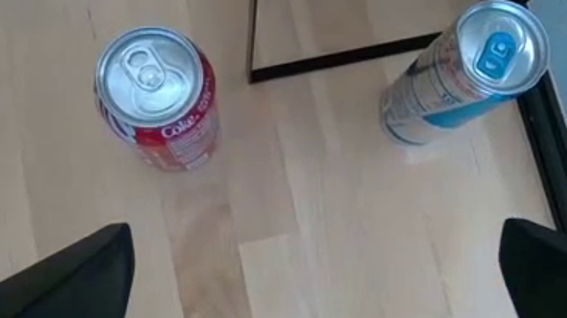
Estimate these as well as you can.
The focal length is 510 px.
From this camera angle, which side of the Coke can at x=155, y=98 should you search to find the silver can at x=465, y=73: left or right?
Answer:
right
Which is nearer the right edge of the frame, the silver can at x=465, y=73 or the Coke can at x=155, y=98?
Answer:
the silver can
